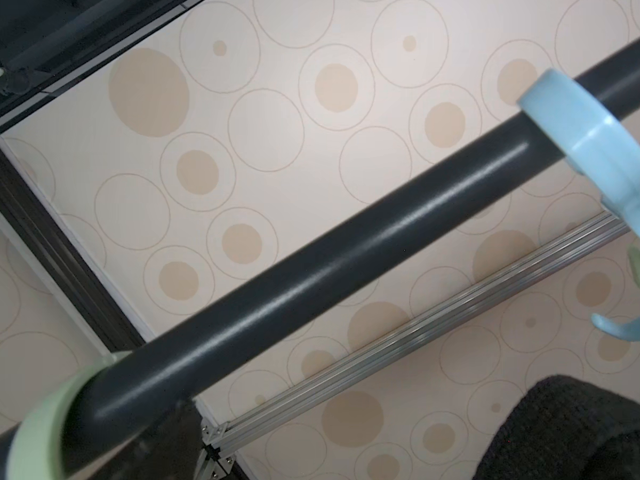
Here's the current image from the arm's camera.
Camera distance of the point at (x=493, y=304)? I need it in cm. 50.9
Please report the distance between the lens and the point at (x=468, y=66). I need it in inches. 17.5
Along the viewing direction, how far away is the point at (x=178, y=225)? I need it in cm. 55.4
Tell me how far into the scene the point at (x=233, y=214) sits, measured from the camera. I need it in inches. 21.3
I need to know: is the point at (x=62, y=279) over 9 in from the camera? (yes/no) Yes.
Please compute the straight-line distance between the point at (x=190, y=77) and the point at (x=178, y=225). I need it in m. 0.193
